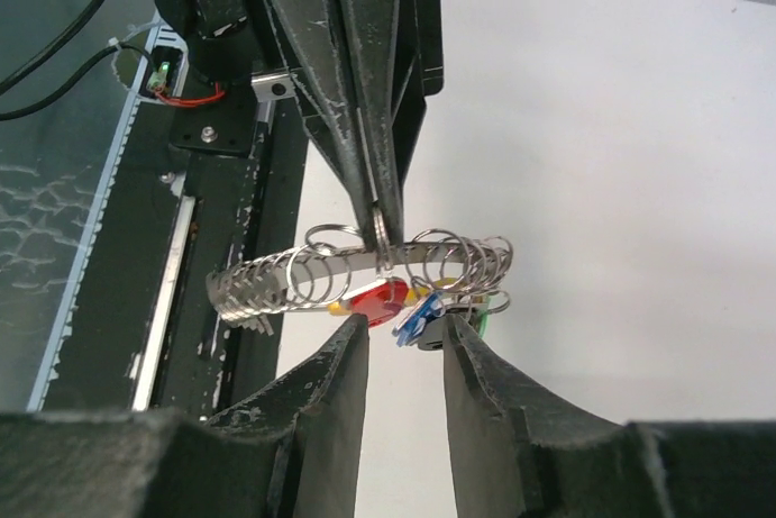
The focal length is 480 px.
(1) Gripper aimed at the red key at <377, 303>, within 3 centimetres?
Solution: Yes.
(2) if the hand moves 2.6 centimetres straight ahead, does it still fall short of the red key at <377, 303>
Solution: No.
